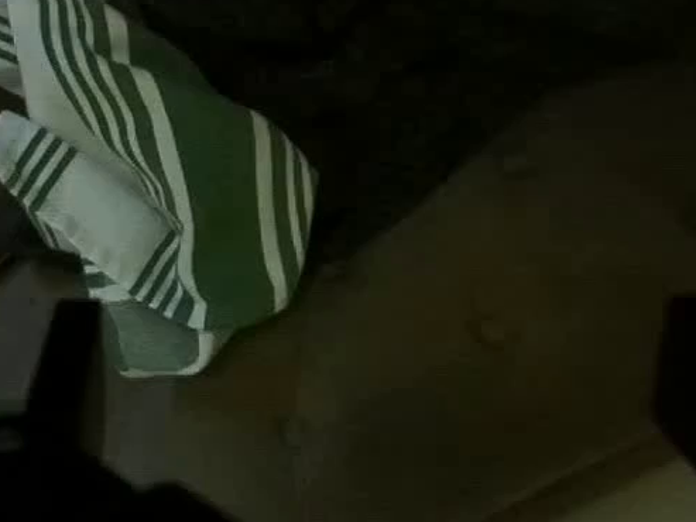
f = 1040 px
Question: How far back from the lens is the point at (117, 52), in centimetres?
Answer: 64.6

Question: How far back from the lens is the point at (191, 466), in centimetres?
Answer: 76.5

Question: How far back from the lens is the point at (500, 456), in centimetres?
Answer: 72.7

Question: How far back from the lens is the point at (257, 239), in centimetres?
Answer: 70.6

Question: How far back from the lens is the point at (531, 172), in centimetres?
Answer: 78.2

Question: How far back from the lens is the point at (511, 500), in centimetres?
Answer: 74.7

